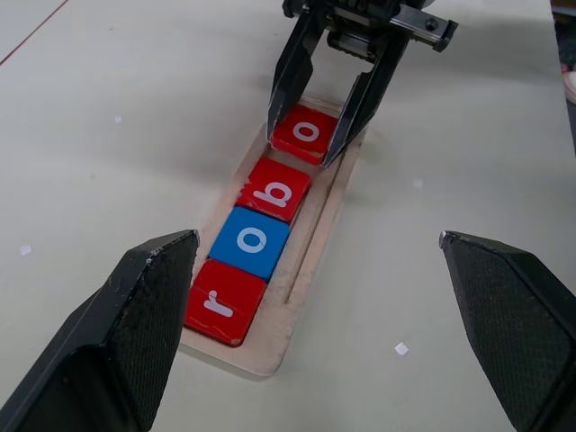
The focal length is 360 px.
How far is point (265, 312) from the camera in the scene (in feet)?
0.53

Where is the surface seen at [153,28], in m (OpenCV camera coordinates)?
(-0.098, -0.140, 0.259)

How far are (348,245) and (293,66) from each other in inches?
4.05

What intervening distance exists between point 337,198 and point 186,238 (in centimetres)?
11.5

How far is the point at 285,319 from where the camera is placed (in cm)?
16.1

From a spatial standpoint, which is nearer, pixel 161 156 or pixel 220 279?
pixel 220 279

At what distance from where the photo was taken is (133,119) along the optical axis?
21.6 cm

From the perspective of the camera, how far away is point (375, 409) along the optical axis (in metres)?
0.15

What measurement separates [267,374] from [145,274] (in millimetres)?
100

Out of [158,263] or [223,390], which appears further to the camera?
[223,390]

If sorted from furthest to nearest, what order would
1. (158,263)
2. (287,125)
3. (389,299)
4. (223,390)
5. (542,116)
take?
(542,116), (287,125), (389,299), (223,390), (158,263)

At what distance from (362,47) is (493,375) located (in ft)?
0.60

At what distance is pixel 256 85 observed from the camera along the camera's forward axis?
0.775 feet

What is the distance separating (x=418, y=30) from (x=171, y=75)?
0.16 meters

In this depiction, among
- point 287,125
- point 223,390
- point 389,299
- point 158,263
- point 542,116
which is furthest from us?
point 542,116

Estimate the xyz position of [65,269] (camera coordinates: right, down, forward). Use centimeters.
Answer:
(-10.7, 2.5, 16.9)

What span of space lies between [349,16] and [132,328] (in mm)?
186

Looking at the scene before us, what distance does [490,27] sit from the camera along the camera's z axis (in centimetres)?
28.7

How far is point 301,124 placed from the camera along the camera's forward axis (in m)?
0.20

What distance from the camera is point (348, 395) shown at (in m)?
0.15

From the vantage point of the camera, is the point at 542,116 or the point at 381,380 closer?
the point at 381,380

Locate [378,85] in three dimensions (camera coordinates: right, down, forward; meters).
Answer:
(0.047, -0.069, 0.182)

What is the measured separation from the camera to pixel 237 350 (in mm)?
153
